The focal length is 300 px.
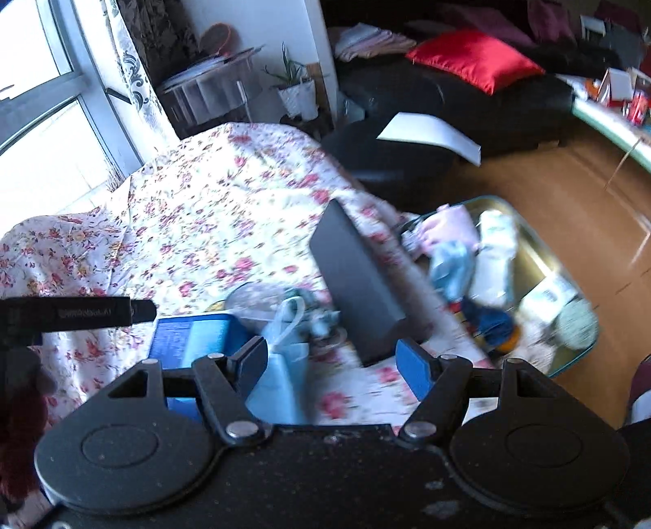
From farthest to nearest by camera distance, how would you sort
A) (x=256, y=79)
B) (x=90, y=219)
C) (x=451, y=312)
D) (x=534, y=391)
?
(x=256, y=79) > (x=90, y=219) > (x=451, y=312) > (x=534, y=391)

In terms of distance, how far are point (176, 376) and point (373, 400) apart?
0.607ft

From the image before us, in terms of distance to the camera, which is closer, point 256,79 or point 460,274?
point 460,274

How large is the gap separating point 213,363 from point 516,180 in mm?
1152

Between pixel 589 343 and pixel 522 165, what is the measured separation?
0.981 meters

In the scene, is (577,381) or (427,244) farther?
(577,381)

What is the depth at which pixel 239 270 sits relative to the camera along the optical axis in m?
0.353

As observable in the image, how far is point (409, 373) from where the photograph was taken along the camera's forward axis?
0.107 m

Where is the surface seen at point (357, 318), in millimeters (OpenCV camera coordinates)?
(20, 41, 251)

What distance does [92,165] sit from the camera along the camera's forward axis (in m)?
1.781

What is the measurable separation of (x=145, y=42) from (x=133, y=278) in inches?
30.05

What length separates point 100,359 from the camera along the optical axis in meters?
0.291

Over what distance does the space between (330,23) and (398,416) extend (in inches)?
68.32

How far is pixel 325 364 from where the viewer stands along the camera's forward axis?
0.258 m

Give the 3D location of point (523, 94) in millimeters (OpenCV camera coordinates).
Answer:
(682, -627, 803)

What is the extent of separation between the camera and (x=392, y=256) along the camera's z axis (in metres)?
0.332

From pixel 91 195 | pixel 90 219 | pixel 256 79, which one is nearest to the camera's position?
pixel 90 219

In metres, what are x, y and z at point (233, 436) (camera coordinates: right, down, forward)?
(-0.020, 0.033, 0.052)

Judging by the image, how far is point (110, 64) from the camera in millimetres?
722

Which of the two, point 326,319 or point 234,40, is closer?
point 326,319

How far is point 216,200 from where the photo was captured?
46.5 centimetres

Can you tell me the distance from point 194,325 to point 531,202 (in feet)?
3.394

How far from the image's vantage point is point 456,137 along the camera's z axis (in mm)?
686
